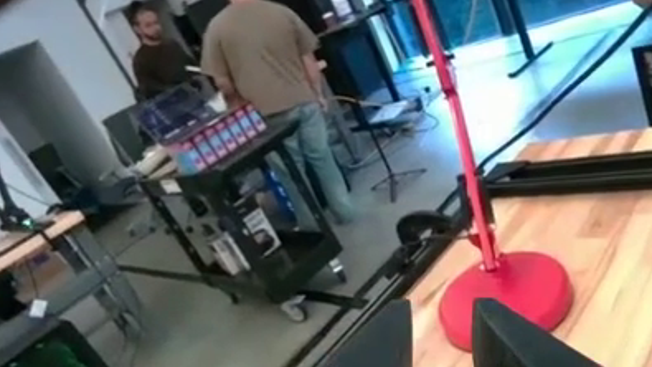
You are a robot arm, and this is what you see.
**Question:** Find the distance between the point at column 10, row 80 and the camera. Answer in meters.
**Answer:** 4.70 metres

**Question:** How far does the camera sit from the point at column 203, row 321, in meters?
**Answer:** 3.01 metres

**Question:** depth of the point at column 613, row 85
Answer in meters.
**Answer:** 3.27 metres

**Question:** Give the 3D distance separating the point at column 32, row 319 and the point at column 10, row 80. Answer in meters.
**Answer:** 2.85 metres

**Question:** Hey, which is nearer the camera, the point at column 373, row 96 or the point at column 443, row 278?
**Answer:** The point at column 443, row 278

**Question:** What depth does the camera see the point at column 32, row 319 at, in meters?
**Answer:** 2.53 metres

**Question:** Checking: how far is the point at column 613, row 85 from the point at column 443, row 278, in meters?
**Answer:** 3.18 metres

